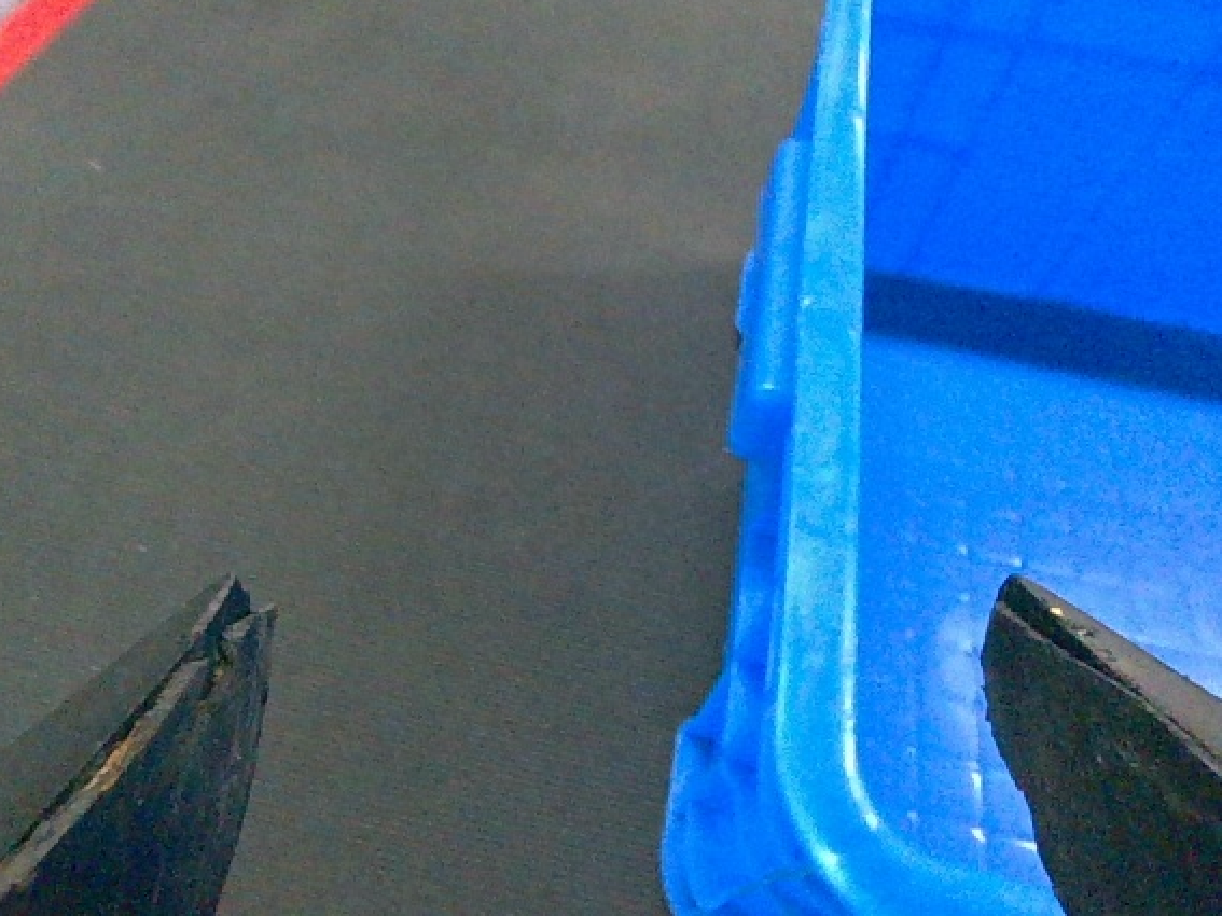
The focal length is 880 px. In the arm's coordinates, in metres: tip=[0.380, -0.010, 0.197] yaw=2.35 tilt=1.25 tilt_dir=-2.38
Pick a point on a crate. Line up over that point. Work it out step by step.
Crate: pixel (1007, 423)
Spot straight below the gripper: below the picture
Error right in the picture ≈ 0.207 m
Error up in the picture ≈ 0.204 m
Picture right, in the arm's axes = (cos(yaw), sin(yaw)) = (cos(2.35), sin(2.35)) = (-0.703, 0.711)
Picture up, in the arm's axes = (-sin(yaw), cos(yaw)) = (-0.711, -0.703)
Move = error right · picture right + error up · picture up = 0.207 · (-0.703, 0.711) + 0.204 · (-0.711, -0.703) = (-0.291, 0.004) m
Target = tip + move = (0.380, -0.010) + (-0.291, 0.004) = (0.089, -0.006) m
Distance to move = √((-0.291)² + 0.004²) = 0.291 m
Already lined up (within 0.02 m)? 0.291 ≥ 0.02, so no
